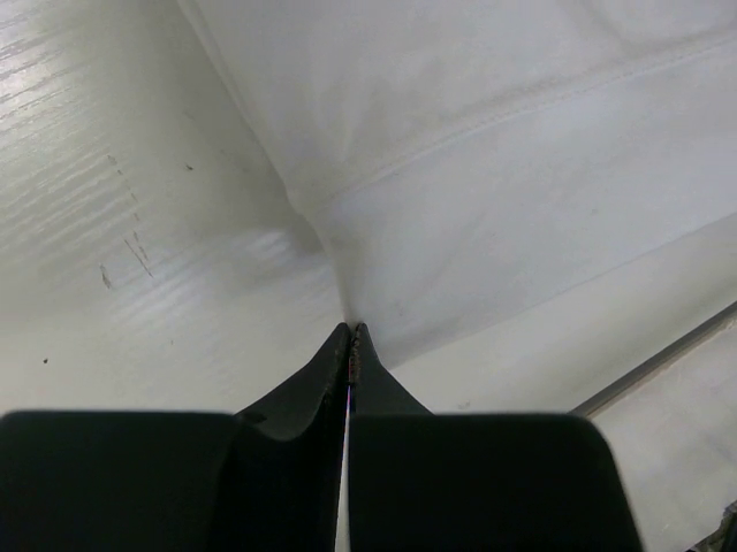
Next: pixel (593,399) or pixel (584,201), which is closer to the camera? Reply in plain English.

Depth-wise, of pixel (593,399) and pixel (584,201), the nearer is pixel (584,201).

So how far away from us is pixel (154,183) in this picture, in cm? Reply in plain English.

Seen from the camera, pixel (154,183) lies at a depth of 14.8 cm.

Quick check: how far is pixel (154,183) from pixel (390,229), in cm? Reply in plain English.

The distance separating pixel (154,183) and pixel (390,229) is roughly 9.2 cm.

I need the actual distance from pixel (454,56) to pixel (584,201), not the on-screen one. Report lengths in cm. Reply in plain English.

Taking depth into account, pixel (454,56) and pixel (584,201) are 11.3 cm apart.

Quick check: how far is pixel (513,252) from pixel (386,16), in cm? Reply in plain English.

From pixel (513,252) to pixel (386,16) it is 12.9 cm.

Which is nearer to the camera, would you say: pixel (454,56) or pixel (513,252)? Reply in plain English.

Between pixel (454,56) and pixel (513,252), the lens is nearest to pixel (454,56).

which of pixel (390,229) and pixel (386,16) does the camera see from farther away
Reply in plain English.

Between pixel (390,229) and pixel (386,16), the one lying at greater depth is pixel (390,229).

